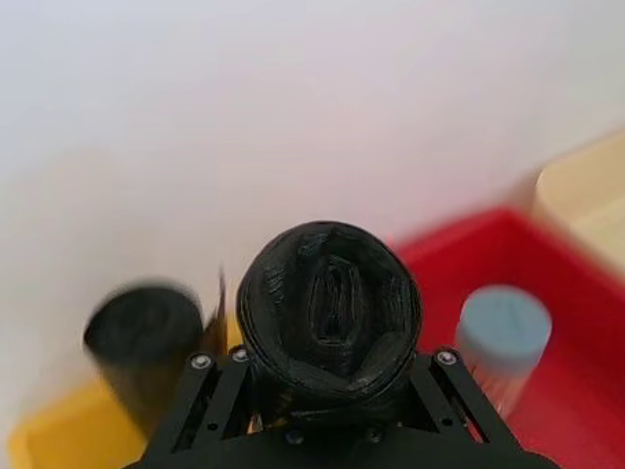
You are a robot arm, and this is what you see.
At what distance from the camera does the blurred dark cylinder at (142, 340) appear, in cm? about 21.2 cm
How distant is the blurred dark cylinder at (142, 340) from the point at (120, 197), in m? about 0.083 m
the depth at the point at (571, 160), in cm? about 45.4 cm
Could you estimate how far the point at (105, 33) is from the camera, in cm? about 22.0 cm
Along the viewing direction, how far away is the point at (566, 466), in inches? about 13.2 in
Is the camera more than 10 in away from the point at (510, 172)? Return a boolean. true
